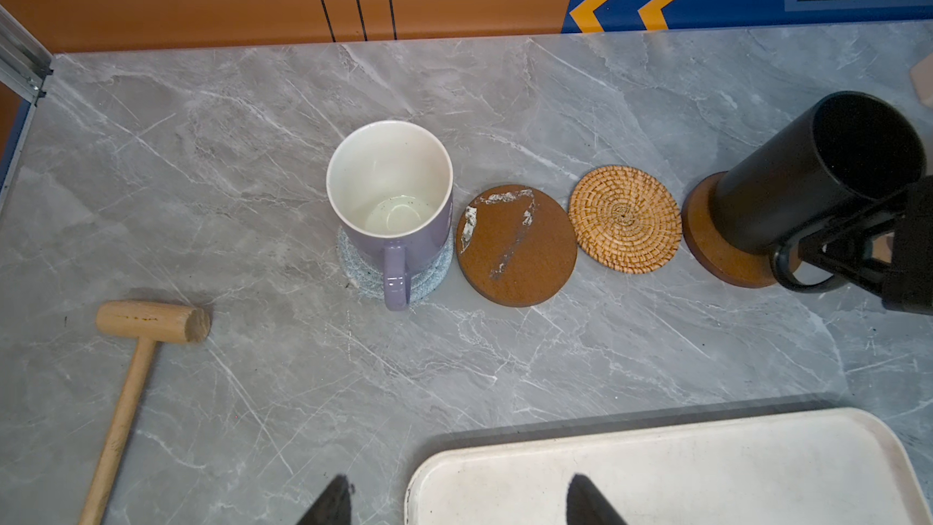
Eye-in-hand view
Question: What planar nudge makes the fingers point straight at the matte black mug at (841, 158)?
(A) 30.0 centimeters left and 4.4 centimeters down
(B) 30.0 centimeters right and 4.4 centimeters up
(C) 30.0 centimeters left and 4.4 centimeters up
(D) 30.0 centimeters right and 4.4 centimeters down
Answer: B

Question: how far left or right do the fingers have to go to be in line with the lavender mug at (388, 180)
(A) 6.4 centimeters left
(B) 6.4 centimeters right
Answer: A

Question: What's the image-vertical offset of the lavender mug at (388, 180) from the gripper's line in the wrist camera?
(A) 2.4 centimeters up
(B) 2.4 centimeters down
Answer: A

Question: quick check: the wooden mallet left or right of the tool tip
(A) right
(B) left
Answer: B

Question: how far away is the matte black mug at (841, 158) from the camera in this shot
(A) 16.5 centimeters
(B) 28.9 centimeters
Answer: B

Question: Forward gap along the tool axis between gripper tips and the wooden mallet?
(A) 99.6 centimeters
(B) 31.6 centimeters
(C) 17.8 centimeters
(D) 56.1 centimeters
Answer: C

